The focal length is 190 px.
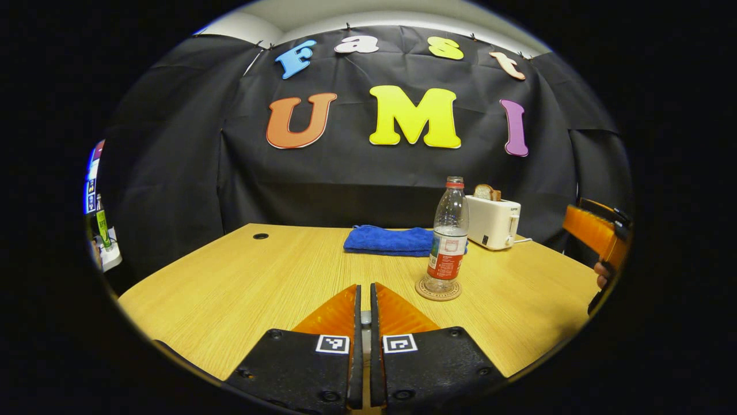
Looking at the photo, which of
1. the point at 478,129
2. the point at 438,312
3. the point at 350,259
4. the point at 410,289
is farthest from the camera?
the point at 478,129

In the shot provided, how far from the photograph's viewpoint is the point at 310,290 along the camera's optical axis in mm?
285

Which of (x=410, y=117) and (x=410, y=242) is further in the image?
(x=410, y=117)

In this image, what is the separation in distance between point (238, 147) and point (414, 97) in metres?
0.787

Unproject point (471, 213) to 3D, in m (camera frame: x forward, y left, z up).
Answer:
(0.534, -0.348, -0.010)

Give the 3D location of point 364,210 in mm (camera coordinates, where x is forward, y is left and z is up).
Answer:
(653, 4, 3)

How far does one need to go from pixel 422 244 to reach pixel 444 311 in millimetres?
240

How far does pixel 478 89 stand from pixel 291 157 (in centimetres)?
89.8

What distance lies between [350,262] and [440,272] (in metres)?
0.213

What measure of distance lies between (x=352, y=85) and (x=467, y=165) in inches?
23.58

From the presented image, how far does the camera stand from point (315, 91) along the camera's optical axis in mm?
619

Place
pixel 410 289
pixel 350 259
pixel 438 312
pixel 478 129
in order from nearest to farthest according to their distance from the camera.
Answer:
1. pixel 438 312
2. pixel 410 289
3. pixel 350 259
4. pixel 478 129

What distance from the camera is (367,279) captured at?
0.340 metres

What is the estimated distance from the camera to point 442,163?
1.982ft

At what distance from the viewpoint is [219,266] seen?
0.298 m

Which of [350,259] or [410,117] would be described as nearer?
[350,259]

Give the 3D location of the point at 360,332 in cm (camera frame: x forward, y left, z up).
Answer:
(7.2, 0.3, -6.9)

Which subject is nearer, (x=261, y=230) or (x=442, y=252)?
(x=442, y=252)

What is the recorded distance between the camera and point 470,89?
0.541 m

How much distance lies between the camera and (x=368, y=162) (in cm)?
62.4

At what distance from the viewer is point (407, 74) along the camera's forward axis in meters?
0.564

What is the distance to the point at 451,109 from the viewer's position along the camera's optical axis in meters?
0.564

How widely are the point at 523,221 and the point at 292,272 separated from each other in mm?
862
